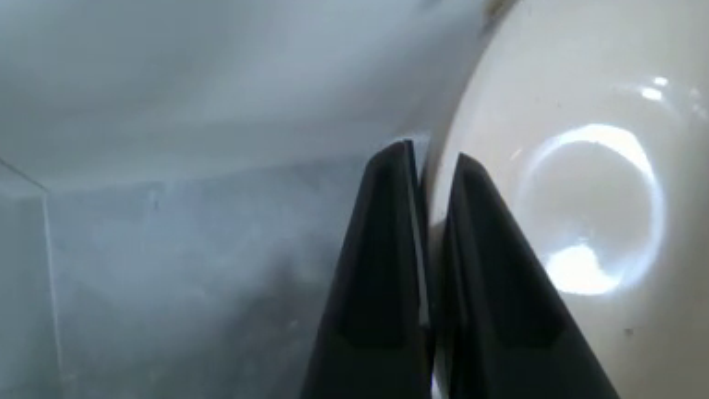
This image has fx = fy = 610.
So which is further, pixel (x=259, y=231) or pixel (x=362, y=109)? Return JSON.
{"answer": "pixel (x=259, y=231)"}
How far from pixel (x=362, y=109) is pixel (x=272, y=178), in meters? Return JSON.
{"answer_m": 0.303}
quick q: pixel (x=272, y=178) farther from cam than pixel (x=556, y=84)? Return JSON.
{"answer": true}
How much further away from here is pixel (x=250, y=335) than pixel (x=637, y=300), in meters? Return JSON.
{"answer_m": 0.655}
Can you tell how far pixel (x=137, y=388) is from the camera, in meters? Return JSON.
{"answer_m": 0.784}
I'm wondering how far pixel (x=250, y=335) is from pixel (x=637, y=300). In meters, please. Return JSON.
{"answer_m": 0.709}
